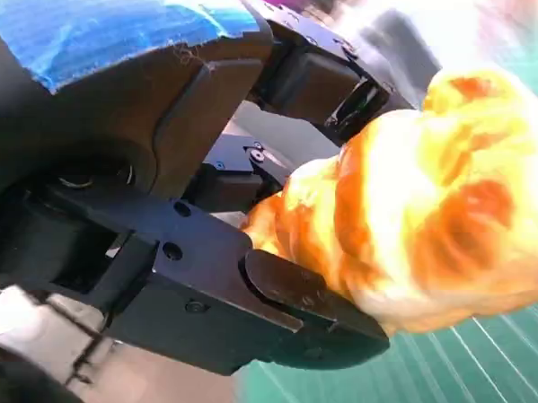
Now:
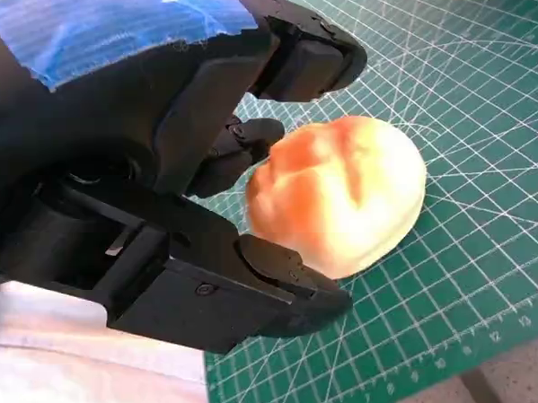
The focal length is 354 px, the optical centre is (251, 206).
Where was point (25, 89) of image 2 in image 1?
on the gripper
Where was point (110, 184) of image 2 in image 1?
on the gripper
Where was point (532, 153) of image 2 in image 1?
out of view
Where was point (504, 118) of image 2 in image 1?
out of view
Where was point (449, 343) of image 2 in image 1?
out of view
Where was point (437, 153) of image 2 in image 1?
out of view
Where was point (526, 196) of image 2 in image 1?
out of view
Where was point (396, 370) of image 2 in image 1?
out of view
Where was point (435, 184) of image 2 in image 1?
out of view
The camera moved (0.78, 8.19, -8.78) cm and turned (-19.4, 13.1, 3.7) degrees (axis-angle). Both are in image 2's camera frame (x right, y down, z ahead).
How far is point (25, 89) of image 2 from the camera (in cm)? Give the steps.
In image 1: it moves with the camera, so can't triangulate
Depth by eye ≈ 5.1 cm
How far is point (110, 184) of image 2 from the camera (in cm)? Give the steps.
In image 1: it moves with the camera, so can't triangulate
Depth by eye ≈ 6.4 cm
